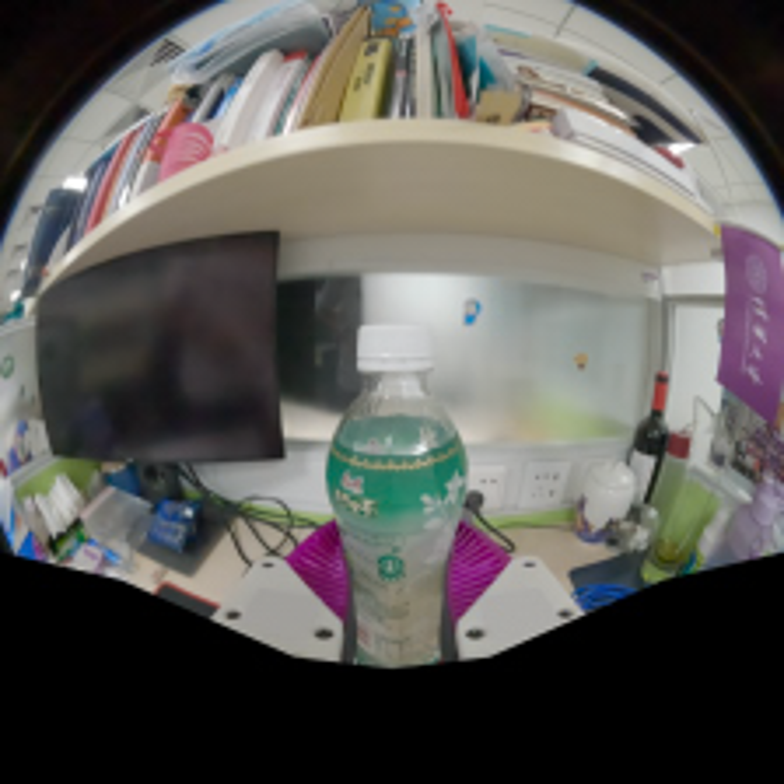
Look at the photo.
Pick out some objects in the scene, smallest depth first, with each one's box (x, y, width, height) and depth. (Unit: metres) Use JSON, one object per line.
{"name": "blue cable", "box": [574, 584, 60, 28], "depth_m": 0.266}
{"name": "white ceramic jar", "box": [578, 462, 59, 80], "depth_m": 0.341}
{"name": "white power outlet", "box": [522, 462, 48, 46], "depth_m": 0.438}
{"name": "white power outlet", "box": [469, 466, 39, 45], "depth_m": 0.440}

